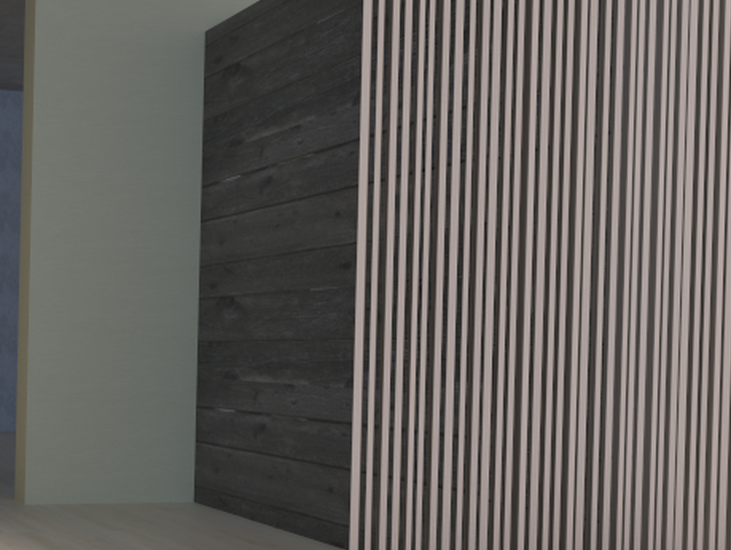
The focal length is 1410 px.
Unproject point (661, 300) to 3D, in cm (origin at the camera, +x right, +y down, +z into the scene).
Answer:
(64, 6, 318)

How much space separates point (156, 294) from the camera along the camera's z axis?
6.33 meters

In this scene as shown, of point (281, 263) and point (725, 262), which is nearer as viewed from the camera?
point (725, 262)

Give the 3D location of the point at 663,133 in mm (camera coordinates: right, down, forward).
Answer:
(633, -301, 3173)

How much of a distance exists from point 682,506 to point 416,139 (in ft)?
3.31

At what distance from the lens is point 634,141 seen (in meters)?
3.15

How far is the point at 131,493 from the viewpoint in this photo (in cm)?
623

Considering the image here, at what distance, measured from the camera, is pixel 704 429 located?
3.20 m

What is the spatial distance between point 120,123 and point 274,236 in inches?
42.8

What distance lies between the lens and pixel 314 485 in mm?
5236

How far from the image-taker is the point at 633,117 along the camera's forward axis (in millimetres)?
3136

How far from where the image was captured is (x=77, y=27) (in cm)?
621

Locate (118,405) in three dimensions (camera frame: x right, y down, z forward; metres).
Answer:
(-1.10, 0.58, 6.22)

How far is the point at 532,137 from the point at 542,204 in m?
0.14

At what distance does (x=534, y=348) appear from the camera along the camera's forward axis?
3.01 metres

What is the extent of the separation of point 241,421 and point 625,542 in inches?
118

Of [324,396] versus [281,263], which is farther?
[281,263]

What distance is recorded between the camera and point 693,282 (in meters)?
3.22

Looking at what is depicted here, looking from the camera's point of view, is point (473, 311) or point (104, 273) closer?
point (473, 311)

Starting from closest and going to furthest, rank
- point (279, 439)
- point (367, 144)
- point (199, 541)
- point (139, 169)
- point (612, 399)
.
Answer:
1. point (367, 144)
2. point (612, 399)
3. point (199, 541)
4. point (279, 439)
5. point (139, 169)

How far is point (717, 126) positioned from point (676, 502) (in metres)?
0.83

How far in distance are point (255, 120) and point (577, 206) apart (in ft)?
9.89

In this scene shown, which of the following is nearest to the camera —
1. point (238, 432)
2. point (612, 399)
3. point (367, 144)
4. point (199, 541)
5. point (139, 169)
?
point (367, 144)
